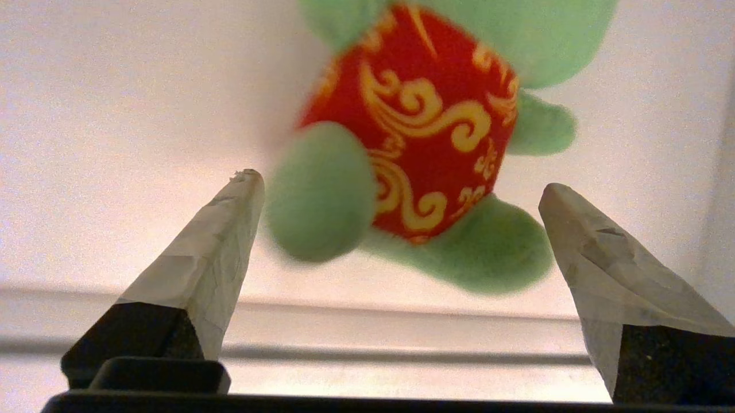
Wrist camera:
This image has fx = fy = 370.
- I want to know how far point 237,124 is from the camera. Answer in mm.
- 166 mm.
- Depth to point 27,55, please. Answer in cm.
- 15 cm.
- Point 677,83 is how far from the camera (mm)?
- 221 mm.
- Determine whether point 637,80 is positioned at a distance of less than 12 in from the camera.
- Yes.
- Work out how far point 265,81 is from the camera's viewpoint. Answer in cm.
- 17 cm.
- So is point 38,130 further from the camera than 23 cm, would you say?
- No.
